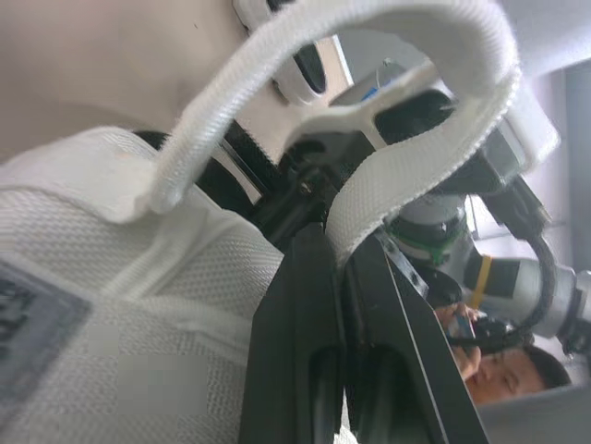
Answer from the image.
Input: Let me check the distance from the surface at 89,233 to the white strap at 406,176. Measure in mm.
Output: 63 millimetres
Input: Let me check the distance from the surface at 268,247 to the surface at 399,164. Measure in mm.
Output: 48 millimetres
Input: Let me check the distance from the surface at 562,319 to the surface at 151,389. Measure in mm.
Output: 358 millimetres
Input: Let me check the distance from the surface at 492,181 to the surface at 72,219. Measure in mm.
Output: 116 millimetres
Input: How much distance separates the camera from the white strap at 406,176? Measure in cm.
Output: 7.2 centimetres
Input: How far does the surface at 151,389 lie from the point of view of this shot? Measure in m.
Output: 0.066 metres
